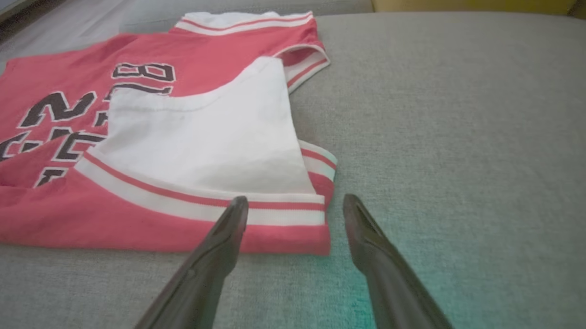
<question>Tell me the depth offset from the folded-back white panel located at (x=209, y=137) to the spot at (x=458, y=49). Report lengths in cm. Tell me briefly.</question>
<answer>Just about 8 cm.</answer>
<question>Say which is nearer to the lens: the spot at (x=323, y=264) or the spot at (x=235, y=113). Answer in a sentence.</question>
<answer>The spot at (x=323, y=264) sits closer.</answer>
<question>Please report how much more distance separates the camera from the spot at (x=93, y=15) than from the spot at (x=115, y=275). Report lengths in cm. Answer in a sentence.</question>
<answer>The spot at (x=93, y=15) is farther by 155 cm.</answer>
